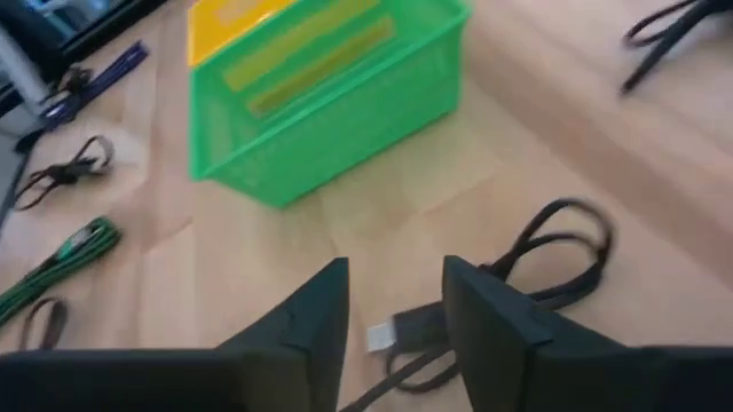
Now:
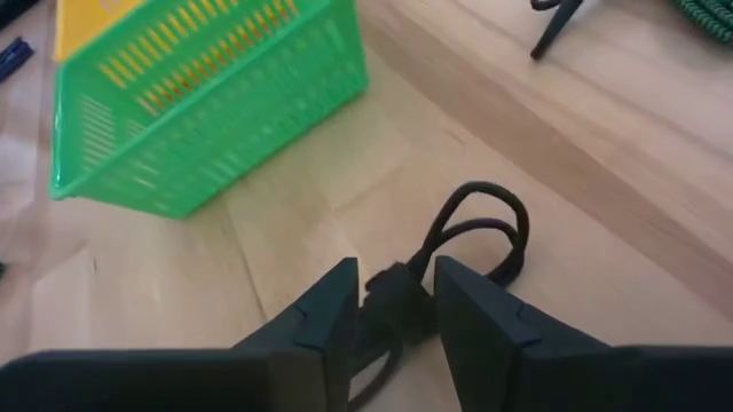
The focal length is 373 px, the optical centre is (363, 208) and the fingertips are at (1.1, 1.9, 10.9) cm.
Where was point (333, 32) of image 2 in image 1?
[439, 59]
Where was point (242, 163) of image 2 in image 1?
[339, 165]
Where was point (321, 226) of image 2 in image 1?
[407, 227]
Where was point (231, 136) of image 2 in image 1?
[335, 142]
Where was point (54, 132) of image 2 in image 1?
[190, 125]
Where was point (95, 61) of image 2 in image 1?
[220, 68]
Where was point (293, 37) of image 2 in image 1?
[404, 62]
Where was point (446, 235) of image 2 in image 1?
[533, 243]
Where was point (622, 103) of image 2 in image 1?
[711, 137]
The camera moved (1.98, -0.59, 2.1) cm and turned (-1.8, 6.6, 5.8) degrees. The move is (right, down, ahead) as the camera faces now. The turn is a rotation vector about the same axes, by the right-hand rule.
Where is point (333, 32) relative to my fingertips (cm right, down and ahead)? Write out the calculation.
Match in image 1: (439, 59)
Lens distortion: small
Without the rotation = (439, 59) rotated by (1.8, -6.6, -5.8) degrees = (380, 43)
Disparity in x = 380 − 333 = 47 px
Pixels from centre = 380 − 363 = 17 px
Depth = (focal length × move right − pixels from centre × move ahead) ÷ disparity = (373 × 1.98 − 17 × 2.1) ÷ 47 = (738.54 − 35.7) ÷ 47 = 702.84 ÷ 47 = 15.0 cm
Right of the camera = (x − centre x) × depth ÷ focal length = (333 − 363) × 15.0 ÷ 373 = -1.2 cm
Down from the camera = (y − centre y) × depth ÷ focal length = (32 − 208) × 15.0 ÷ 373 = -7.1 cm
Offset = (right, down, depth) − fingertips = (-1.2, -7.1, 15.0) − (1.1, 1.9, 10.9) = (-2.3, -9.0, 4.1) cm
Between the fingers? no
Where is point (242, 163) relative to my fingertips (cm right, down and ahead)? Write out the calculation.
Match in image 1: (339, 165)
Lens distortion: small
Without the rotation = (339, 165) rotated by (1.8, -6.6, -5.8) degrees = (290, 157)
Disparity in x = 290 − 242 = 48 px
Pixels from centre = 290 − 363 = -73 px
Depth = (focal length × move right − pixels from centre × move ahead) ÷ disparity = (373 × 1.98 − (-73) × 2.1) ÷ 48 = (738.54 − (-153.3)) ÷ 48 = 891.84 ÷ 48 = 18.6 cm
Right of the camera = (x − centre x) × depth ÷ focal length = (242 − 363) × 18.6 ÷ 373 = -6.0 cm
Down from the camera = (y − centre y) × depth ÷ focal length = (163 − 208) × 18.6 ÷ 373 = -2.2 cm
Offset = (right, down, depth) − fingertips = (-6.0, -2.2, 18.6) − (1.1, 1.9, 10.9) = (-7.1, -4.1, 7.7) cm
Between the fingers? no
